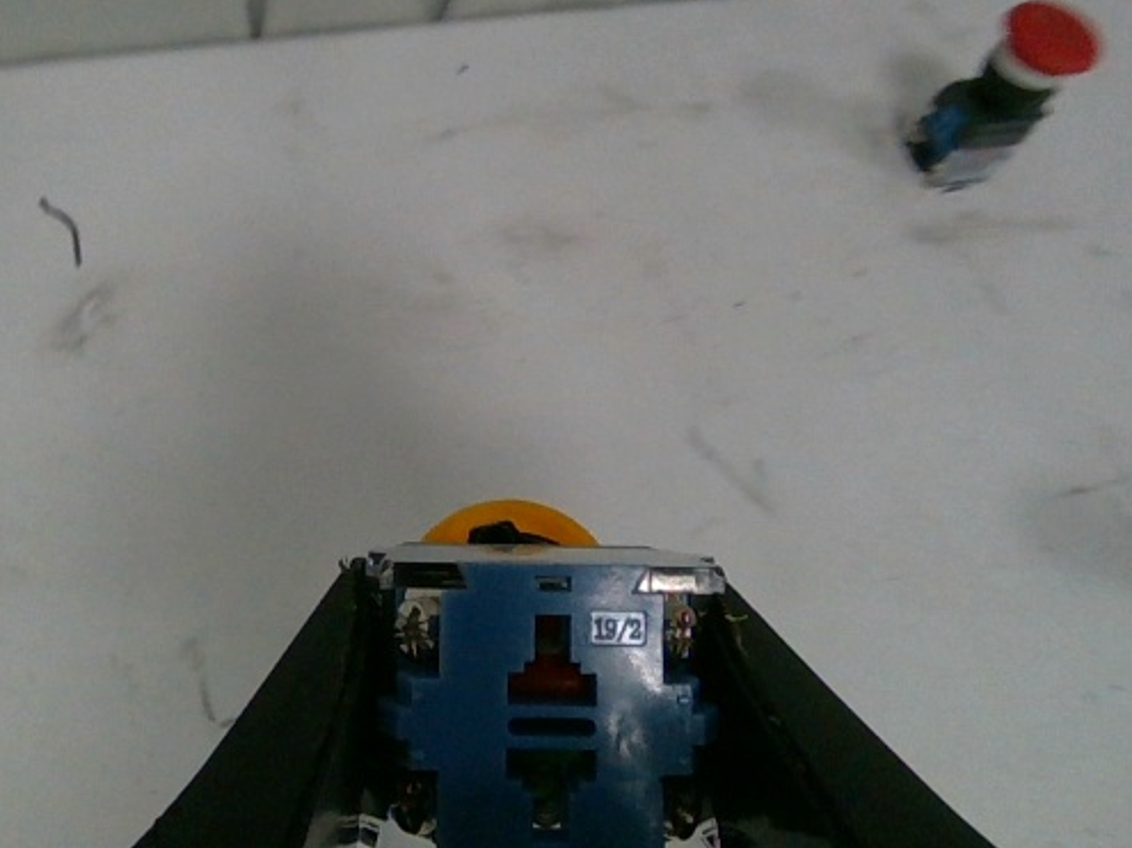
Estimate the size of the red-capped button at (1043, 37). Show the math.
True size ≈ 3.6 cm
Edges: (1007, 37), (1098, 37)
Size in the image = 1098 − 1007 = 91 px
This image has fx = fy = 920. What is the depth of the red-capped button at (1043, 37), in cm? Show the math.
Depth = focal length × true size / size in the image = 920 × 3.6 / 91 = 36.4 cm
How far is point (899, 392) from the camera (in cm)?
35.4
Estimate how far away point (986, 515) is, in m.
0.333
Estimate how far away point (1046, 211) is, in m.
0.404
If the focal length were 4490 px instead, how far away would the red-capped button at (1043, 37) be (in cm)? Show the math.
Depth = focal length × true size / size in the image = 4490 × 3.6 / 91 = 177.6 cm
